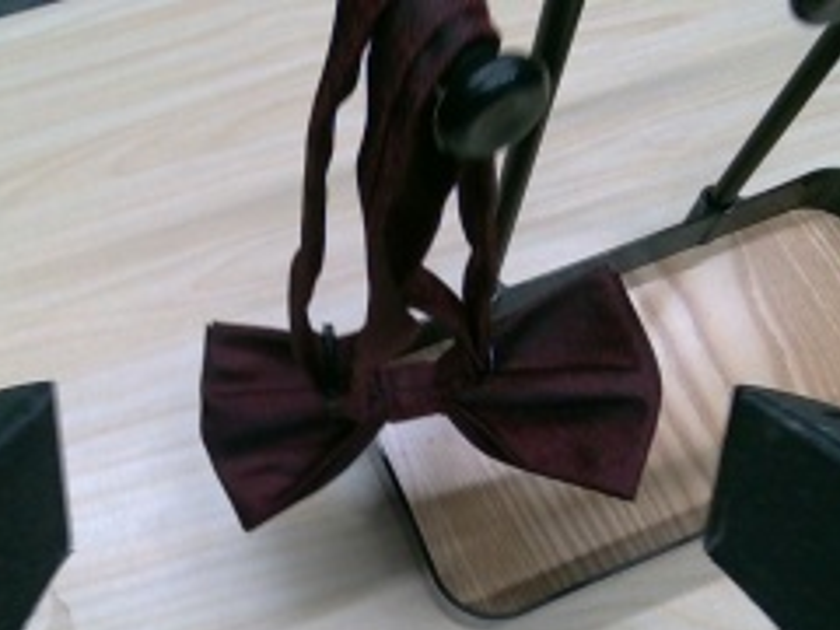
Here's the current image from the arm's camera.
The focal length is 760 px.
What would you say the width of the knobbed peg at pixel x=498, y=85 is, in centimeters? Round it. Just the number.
1
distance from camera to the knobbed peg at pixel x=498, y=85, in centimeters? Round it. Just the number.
8
